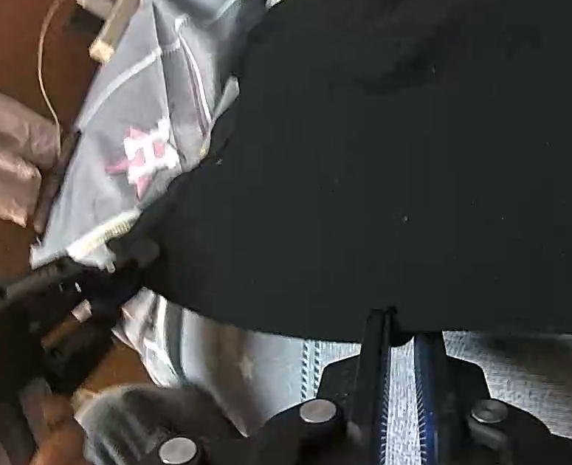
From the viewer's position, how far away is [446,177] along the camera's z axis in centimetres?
14.1

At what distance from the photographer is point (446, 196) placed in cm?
13.9

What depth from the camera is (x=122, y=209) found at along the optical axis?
1.510 ft

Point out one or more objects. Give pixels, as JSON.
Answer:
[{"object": "wooden headboard shelf", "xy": [20, 0]}]

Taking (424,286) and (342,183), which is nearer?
(424,286)

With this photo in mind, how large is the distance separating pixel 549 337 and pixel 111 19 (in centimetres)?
75.2

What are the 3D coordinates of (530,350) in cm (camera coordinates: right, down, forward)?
(7.0, 3.7, 11.6)

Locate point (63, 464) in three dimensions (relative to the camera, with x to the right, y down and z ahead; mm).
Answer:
(-115, 111, 182)

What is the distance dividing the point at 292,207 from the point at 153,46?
42.8cm

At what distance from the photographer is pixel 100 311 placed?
0.261 metres

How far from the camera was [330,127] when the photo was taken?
21.5 cm

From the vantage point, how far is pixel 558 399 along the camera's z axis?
0.104 metres

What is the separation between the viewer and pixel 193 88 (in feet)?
1.563

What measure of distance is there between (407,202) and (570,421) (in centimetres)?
9.0

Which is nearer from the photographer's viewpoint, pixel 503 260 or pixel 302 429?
pixel 302 429

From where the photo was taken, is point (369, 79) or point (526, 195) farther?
point (369, 79)

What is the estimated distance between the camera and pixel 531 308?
10.7 centimetres
